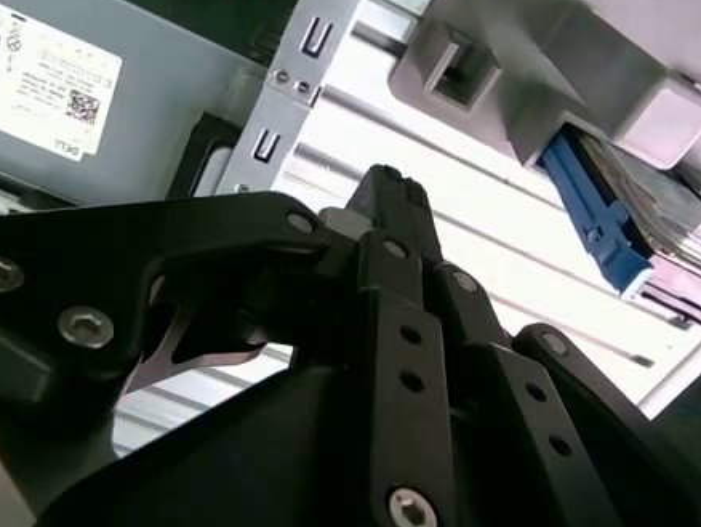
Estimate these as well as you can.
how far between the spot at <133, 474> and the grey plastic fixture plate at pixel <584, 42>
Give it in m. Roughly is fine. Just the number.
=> 0.30
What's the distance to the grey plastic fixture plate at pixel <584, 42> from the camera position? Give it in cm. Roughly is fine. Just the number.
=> 30
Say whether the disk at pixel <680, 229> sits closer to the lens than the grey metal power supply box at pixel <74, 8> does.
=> No
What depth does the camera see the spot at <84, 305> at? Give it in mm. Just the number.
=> 77
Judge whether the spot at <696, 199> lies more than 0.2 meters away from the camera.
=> Yes
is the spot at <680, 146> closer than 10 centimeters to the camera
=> No
